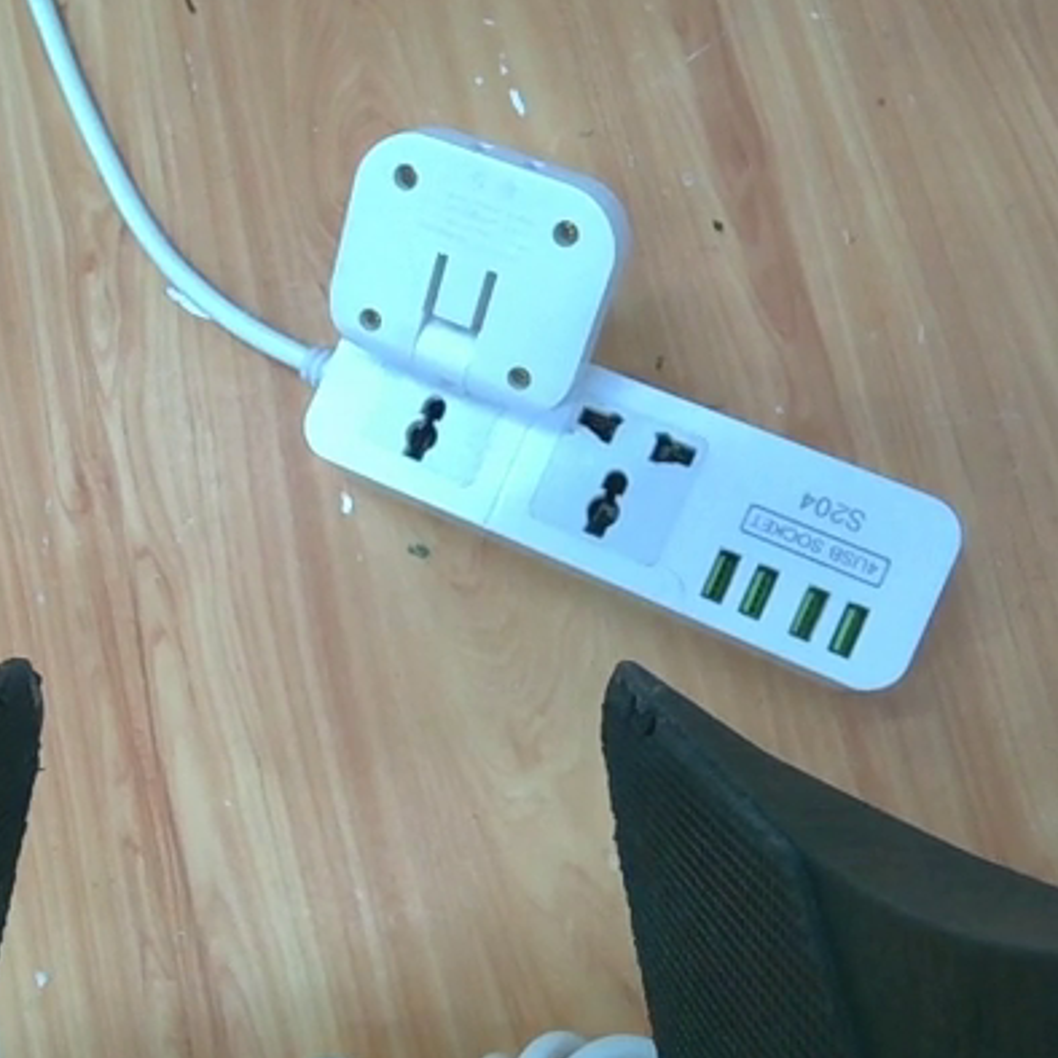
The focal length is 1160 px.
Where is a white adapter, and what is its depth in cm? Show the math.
Location: (482, 261)
Opposite edges: (345, 223), (601, 313)
Apparent span = sqrt((601 - 345)^2 + (313 - 223)^2) = 271 px
Actual span: about 6.5 cm
Distance = focal length * actual span / apparent span = 1160 * 6.5 / 271 = 27.8 cm
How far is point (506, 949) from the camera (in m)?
0.306
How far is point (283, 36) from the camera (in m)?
0.350
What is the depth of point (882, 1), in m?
0.312
